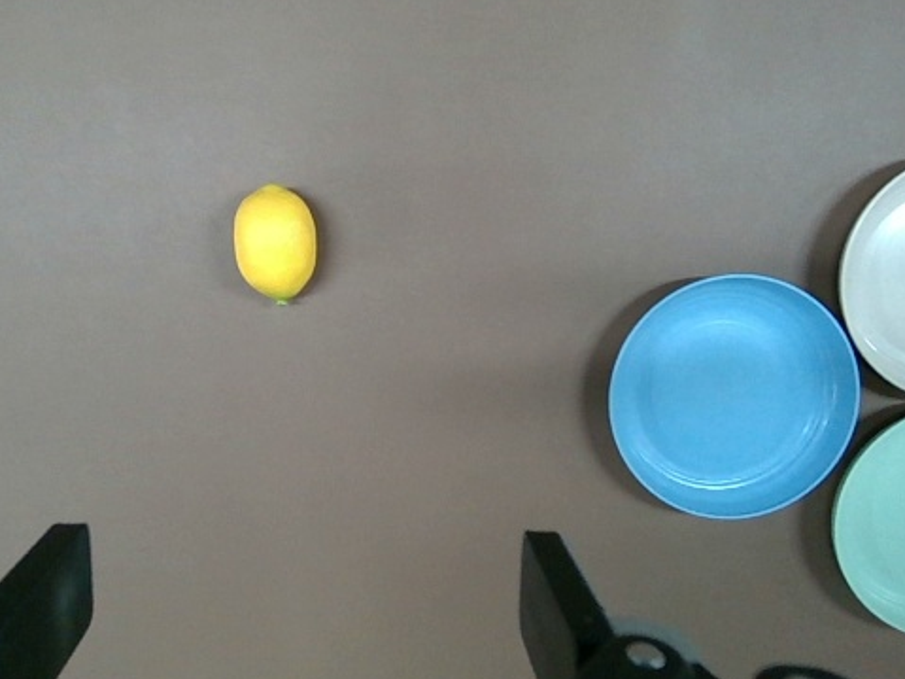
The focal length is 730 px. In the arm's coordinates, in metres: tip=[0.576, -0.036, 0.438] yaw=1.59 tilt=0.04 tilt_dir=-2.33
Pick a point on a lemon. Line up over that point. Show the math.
Lemon: at (274, 224)
Spot straight below the gripper: (357, 333)
Error right in the picture ≈ -0.058 m
Error up in the picture ≈ 0.089 m
Picture right, in the arm's axes = (cos(yaw), sin(yaw)) = (cos(1.59), sin(1.59)) = (-0.019, 1.000)
Picture up, in the arm's axes = (-sin(yaw), cos(yaw)) = (-1.000, -0.019)
Move = error right × picture right + error up × picture up = -0.058 × (-0.019, 1.000) + 0.089 × (-1.000, -0.019) = (-0.088, -0.060) m
New position = tip + move = (0.576, -0.036) + (-0.088, -0.060) = (0.488, -0.096) m
Length of the move = √((-0.088)² + (-0.060)²) = 0.107 m
Lined up already (within 0.02 m)? 0.107 ≥ 0.02, so no
